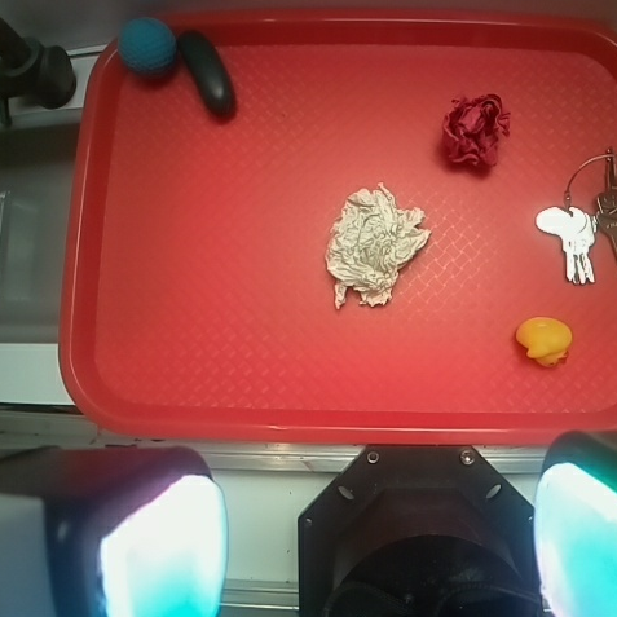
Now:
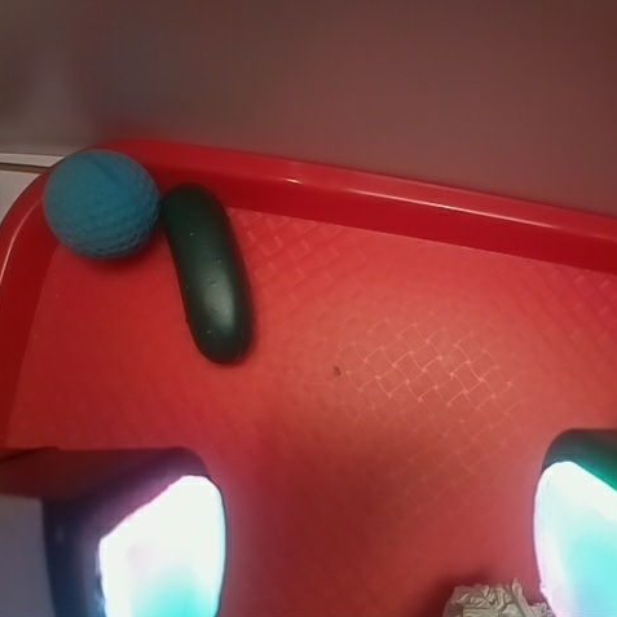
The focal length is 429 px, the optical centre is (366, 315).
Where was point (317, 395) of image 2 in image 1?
[274, 131]
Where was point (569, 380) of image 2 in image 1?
[415, 106]
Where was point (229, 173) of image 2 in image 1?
[211, 24]
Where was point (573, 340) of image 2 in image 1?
[415, 85]
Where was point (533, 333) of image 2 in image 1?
[391, 84]
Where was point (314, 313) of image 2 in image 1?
[267, 91]
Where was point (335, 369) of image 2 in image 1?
[282, 117]
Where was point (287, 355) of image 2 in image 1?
[256, 114]
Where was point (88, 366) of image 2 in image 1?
[149, 138]
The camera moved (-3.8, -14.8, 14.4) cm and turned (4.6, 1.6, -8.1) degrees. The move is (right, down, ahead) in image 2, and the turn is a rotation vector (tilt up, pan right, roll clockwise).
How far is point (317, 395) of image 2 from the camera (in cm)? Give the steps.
In image 1: (274, 131)
Lens distortion: small
With the camera's turn undone = (274, 131) rotated by (-4.6, -1.6, 8.1) degrees = (288, 158)
Disparity in y = 158 − 395 = -237 px
Pixels from centre = 158 − 315 = -157 px
Depth = (focal length × move down − pixels from centre × move ahead) ÷ disparity = (429 × (-14.8) − (-157) × 14.4) ÷ (-237) = (-6349.2 − (-2260.8)) ÷ (-237) = -4088.4 ÷ (-237) = 17.3 cm
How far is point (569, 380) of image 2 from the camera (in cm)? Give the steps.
In image 1: (415, 106)
Lens distortion: small
With the camera's turn undone = (415, 106) rotated by (-4.6, -1.6, 8.1) degrees = (427, 155)
Disparity in y = 155 − 380 = -225 px
Pixels from centre = 155 − 315 = -160 px
Depth = (focal length × move down − pixels from centre × move ahead) ÷ disparity = (429 × (-14.8) − (-160) × 14.4) ÷ (-225) = (-6349.2 − (-2304)) ÷ (-225) = -4045.2 ÷ (-225) = 18.0 cm
